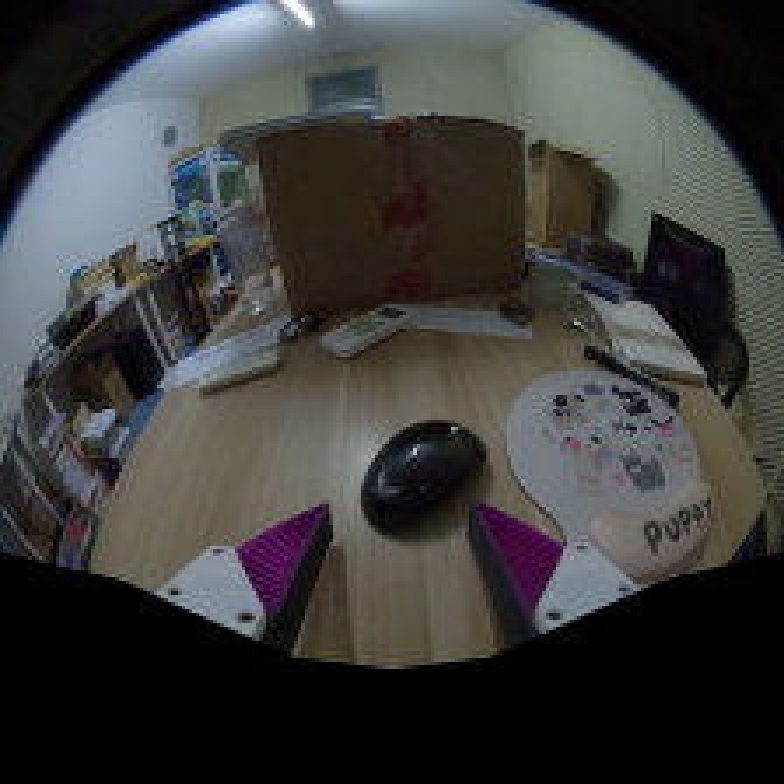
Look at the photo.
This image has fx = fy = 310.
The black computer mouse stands 3.0 centimetres high.
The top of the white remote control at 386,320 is 2.0 centimetres above the work surface.
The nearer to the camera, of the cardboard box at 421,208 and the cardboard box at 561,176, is the cardboard box at 421,208.
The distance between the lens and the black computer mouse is 20.5 centimetres.
